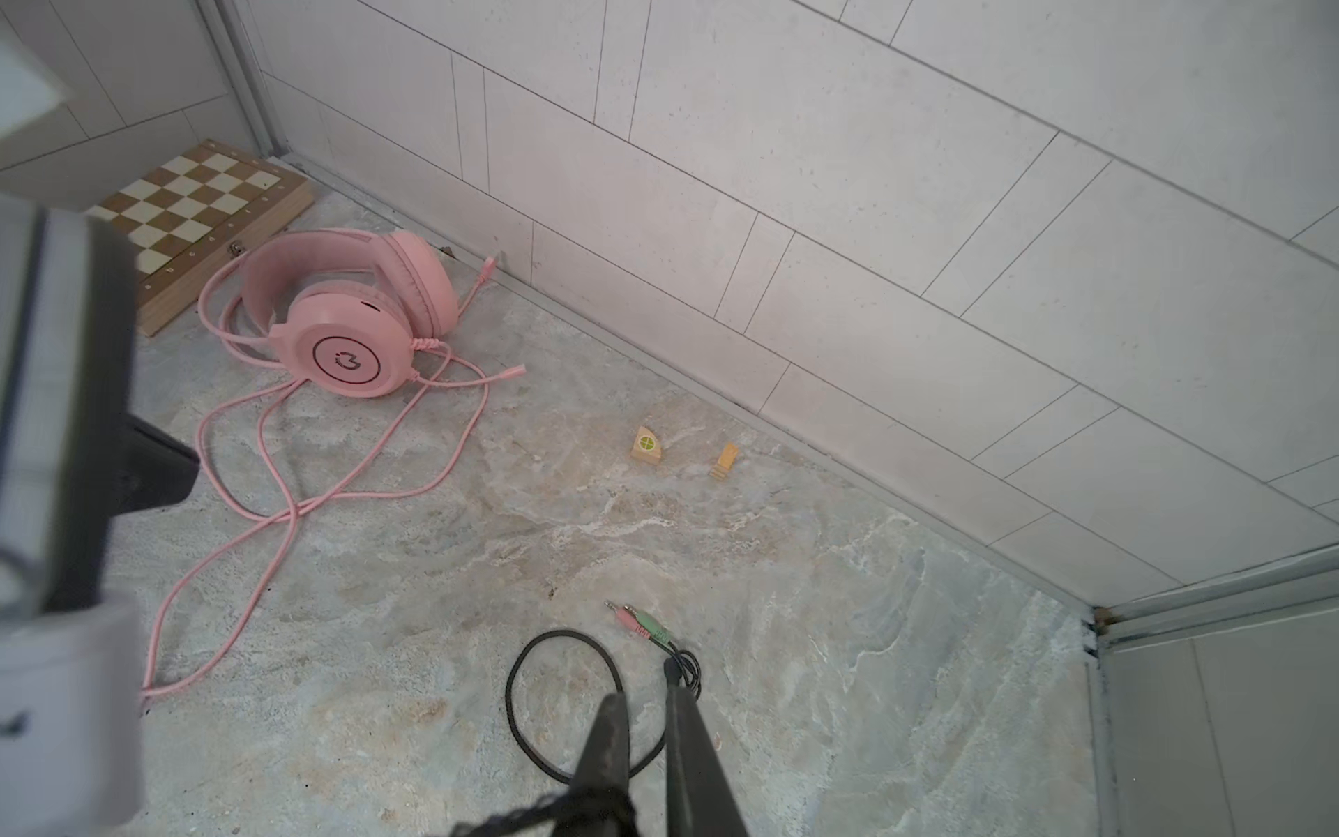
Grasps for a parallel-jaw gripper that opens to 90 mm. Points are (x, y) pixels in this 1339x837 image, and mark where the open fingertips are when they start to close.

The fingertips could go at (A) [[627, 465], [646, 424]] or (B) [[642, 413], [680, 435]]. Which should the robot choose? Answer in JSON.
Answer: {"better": "A", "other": "misses"}

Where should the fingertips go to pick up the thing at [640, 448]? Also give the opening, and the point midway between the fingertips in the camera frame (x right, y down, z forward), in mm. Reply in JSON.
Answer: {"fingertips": [[625, 439], [669, 458]], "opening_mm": 51, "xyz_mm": [2, 0, 502]}

